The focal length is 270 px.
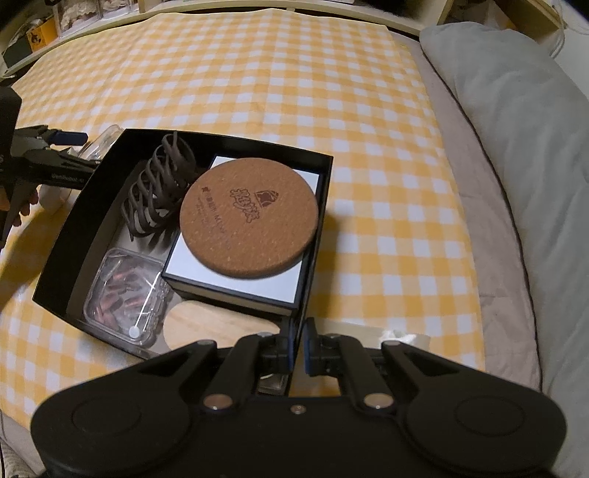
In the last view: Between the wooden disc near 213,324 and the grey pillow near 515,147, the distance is 0.406 m.
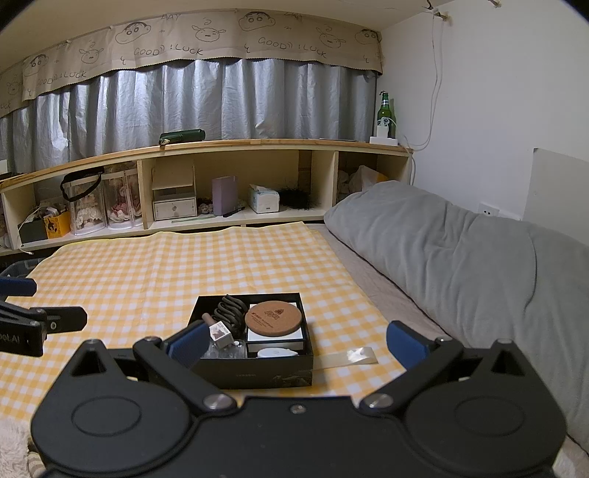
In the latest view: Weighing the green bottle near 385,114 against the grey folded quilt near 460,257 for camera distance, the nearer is the grey folded quilt.
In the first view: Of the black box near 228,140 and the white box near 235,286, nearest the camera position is the white box.
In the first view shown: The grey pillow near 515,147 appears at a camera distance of 0.261 m.
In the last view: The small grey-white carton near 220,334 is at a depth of 0.404 m.
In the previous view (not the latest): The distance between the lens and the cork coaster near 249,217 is 0.178 m.
